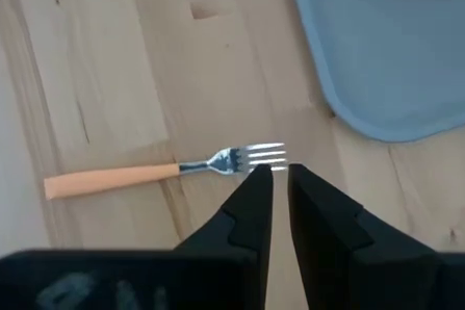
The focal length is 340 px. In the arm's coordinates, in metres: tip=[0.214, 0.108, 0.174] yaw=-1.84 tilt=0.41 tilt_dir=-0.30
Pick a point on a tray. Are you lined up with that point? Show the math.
Tray: at (437, 53)
Going straight down, the gripper lands at: (261, 155)
Offset right in the picture: about 0.165 m
Offset up in the picture: about 0.095 m
Picture right, in the arm's axes = (cos(yaw), sin(yaw)) = (cos(-1.84), sin(-1.84)) = (-0.266, -0.964)
Picture up, in the arm's axes = (-sin(yaw), cos(yaw)) = (0.964, -0.266)
Move = offset right * picture right + offset up * picture up = 0.165 * (-0.266, -0.964) + 0.095 * (0.964, -0.266) = (0.048, -0.184) m
New position = tip + move = (0.214, 0.108) + (0.048, -0.184) = (0.262, -0.076) m
Distance to move = sqrt(0.048^2 + (-0.184)^2) = 0.190 m
Lined up (within 0.02 m)? 0.190 >= 0.02, so no
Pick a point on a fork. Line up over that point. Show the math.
Fork: at (232, 160)
Going straight down, the gripper lands at: (261, 155)
Offset right in the picture: about -0.025 m
Offset up in the picture: about -0.004 m
Picture right, in the arm's axes = (cos(yaw), sin(yaw)) = (cos(-1.84), sin(-1.84)) = (-0.266, -0.964)
Picture up, in the arm's axes = (-sin(yaw), cos(yaw)) = (0.964, -0.266)
Move = offset right * picture right + offset up * picture up = -0.025 * (-0.266, -0.964) + (-0.004) * (0.964, -0.266) = (0.003, 0.025) m
New position = tip + move = (0.214, 0.108) + (0.003, 0.025) = (0.217, 0.133) m
Distance to move = sqrt(0.003^2 + 0.025^2) = 0.025 m
Lined up to begin with (within 0.02 m)? 0.025 >= 0.02, so no
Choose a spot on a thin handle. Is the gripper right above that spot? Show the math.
Thin handle: at (91, 181)
Going straight down, the gripper lands at: (261, 155)
Offset right in the picture: about -0.141 m
Offset up in the picture: about -0.021 m
Picture right, in the arm's axes = (cos(yaw), sin(yaw)) = (cos(-1.84), sin(-1.84)) = (-0.266, -0.964)
Picture up, in the arm's axes = (-sin(yaw), cos(yaw)) = (0.964, -0.266)
Move = offset right * picture right + offset up * picture up = -0.141 * (-0.266, -0.964) + (-0.021) * (0.964, -0.266) = (0.017, 0.142) m
New position = tip + move = (0.214, 0.108) + (0.017, 0.142) = (0.231, 0.250) m
Distance to move = sqrt(0.017^2 + 0.142^2) = 0.143 m
Lined up (within 0.02 m)? 0.143 >= 0.02, so no
